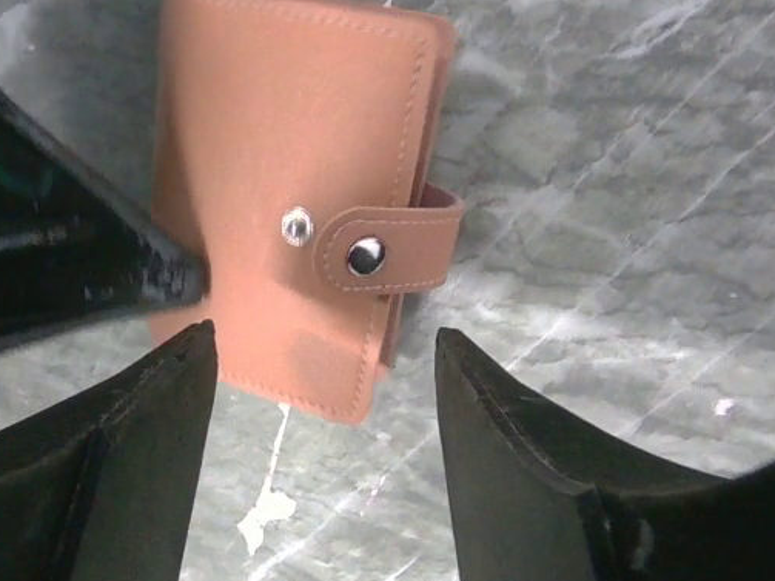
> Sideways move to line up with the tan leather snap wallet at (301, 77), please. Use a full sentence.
The off-center distance of the tan leather snap wallet from the gripper centerline is 0.005 meters left.
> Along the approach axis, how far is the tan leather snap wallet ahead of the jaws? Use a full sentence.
Along where the gripper points, the separation between its tips and the tan leather snap wallet is 0.047 meters.
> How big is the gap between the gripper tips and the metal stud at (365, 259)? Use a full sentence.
The gap from the gripper tips to the metal stud at (365, 259) is around 0.021 meters.
